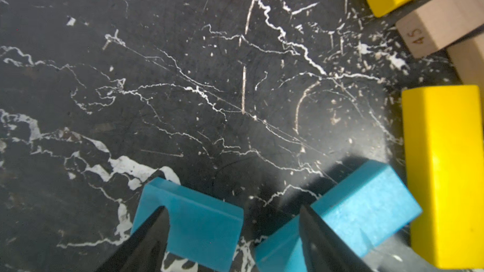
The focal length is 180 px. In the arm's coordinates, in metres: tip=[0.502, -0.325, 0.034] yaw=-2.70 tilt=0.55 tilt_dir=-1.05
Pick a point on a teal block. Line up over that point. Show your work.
Teal block: at (206, 220)
Going straight down, the gripper lands at: (235, 209)
Error right in the picture ≈ -0.016 m
Error up in the picture ≈ -0.004 m
Picture right, in the arm's axes = (cos(yaw), sin(yaw)) = (cos(-2.70), sin(-2.70)) = (-0.904, -0.427)
Picture up, in the arm's axes = (-sin(yaw), cos(yaw)) = (0.427, -0.904)
Move = error right × picture right + error up × picture up = -0.016 × (-0.904, -0.427) + (-0.004) × (0.427, -0.904) = (0.013, 0.010) m
New position = tip + move = (0.502, -0.325) + (0.013, 0.010) = (0.515, -0.315) m
Length of the move = √(0.013² + 0.010²) = 0.016 m
Lined up already (within 0.02 m)? 0.016 < 0.02, so yes
